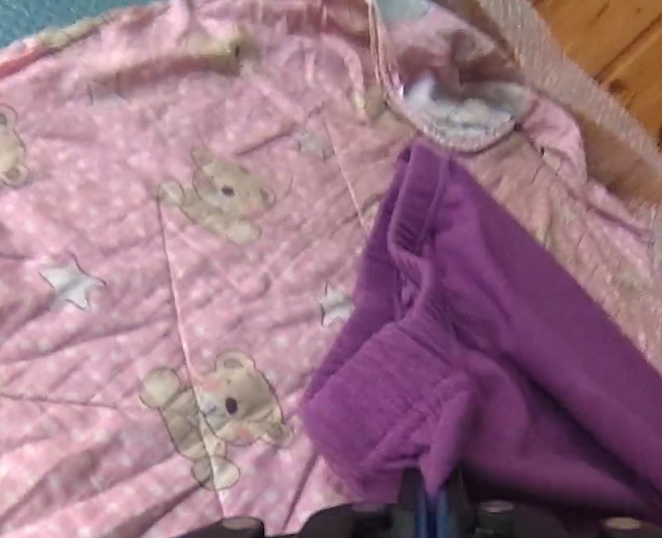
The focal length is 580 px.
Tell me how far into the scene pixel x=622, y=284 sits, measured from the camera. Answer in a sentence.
I'd say 47.0 centimeters.
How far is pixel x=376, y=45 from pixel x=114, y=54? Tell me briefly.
Somewhere around 19.6 centimeters.
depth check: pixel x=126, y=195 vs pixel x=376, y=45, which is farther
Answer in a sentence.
The farther one is pixel x=376, y=45.
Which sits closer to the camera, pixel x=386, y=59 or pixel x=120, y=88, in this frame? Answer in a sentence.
Pixel x=120, y=88 is nearer the lens.
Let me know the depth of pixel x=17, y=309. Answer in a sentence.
It's 21.1 centimeters away.
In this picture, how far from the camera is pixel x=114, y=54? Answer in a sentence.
The camera is 31.5 centimeters from pixel x=114, y=54.
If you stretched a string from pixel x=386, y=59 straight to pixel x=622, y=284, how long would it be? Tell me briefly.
~28.2 centimeters
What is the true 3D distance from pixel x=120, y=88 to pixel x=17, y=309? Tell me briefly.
Straight line: 15.1 centimeters.
